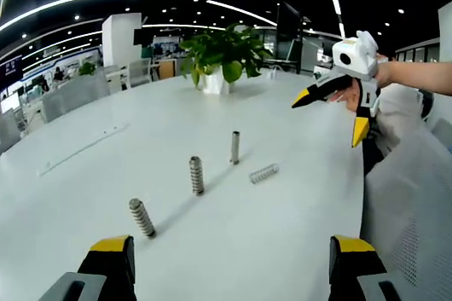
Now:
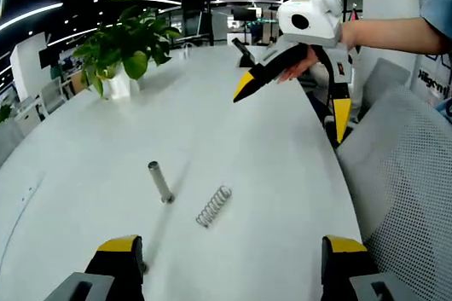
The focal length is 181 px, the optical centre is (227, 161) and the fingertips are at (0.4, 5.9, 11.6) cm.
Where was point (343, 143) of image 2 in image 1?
[373, 170]
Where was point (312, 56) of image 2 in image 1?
[356, 86]
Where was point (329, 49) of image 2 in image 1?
[364, 82]
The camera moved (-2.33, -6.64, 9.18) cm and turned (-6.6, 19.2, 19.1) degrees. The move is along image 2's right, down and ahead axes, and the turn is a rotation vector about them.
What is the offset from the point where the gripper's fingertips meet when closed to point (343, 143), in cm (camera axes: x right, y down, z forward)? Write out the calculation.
In image 1: (373, 170)
Lens distortion: too large to triangulate
Depth by eye ≈ 25.6 cm
Right of the camera ≈ 19.3 cm
Down from the camera ≈ -2.9 cm
Offset = (right, down, depth) - fingertips = (19.3, -2.9, 25.6) - (0.4, 5.9, 11.6) = (18.9, -8.8, 14.0) cm
Between the fingers? no
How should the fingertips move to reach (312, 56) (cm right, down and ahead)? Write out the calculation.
In image 1: (356, 86)
Lens distortion: too large to triangulate
Depth by eye ≈ 21.6 cm
Right of the camera ≈ 12.7 cm
Down from the camera ≈ -15.6 cm
Offset = (right, down, depth) - fingertips = (12.7, -15.6, 21.6) - (0.4, 5.9, 11.6) = (12.3, -21.5, 10.0) cm
Between the fingers? no
